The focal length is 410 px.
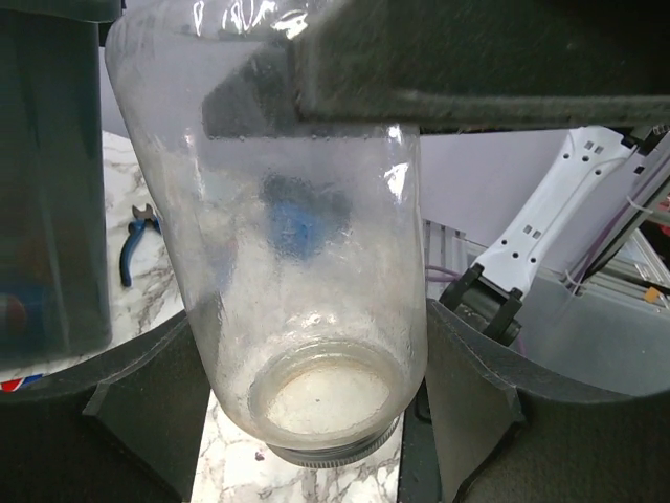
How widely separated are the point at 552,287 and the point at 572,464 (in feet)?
2.518

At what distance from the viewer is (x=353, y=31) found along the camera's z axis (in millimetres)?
55

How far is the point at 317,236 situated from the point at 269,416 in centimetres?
4.9

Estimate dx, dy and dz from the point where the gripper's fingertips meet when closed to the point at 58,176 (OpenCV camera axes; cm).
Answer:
(-17.8, -7.1, 11.8)

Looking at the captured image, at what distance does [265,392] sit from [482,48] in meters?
0.087

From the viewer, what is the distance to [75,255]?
32.0cm

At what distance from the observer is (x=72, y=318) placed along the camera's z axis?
369 mm

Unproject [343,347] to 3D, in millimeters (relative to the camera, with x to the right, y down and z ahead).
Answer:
(1, 22, 101)

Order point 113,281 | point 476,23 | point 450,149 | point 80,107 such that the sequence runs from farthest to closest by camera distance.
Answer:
1. point 450,149
2. point 113,281
3. point 80,107
4. point 476,23

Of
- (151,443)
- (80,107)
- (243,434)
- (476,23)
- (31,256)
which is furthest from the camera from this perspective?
(243,434)

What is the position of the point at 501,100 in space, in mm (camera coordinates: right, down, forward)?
(27, -25, 66)

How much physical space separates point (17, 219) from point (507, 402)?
326 mm

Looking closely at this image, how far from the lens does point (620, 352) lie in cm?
65.3

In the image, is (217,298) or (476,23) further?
(217,298)

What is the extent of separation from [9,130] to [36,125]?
0.53 inches

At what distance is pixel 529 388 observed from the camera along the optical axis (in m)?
0.070

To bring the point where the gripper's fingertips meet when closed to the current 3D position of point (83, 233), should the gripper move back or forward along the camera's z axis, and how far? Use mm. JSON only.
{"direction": "forward", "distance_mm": 160}

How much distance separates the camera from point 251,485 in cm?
37.3

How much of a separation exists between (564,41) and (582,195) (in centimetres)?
40.6

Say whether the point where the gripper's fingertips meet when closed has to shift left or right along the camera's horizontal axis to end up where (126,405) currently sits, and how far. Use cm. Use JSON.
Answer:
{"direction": "left", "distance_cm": 3.6}

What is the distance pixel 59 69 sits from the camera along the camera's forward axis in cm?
22.4

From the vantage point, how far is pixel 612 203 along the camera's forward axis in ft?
2.176

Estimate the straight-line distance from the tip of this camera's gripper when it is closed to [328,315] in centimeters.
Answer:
5.2

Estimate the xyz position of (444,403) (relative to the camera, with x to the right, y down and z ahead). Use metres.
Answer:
(0.029, 0.040, 0.111)

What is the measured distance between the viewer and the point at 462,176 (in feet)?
2.329

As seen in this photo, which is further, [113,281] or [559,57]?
[113,281]

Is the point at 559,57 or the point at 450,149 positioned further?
the point at 450,149
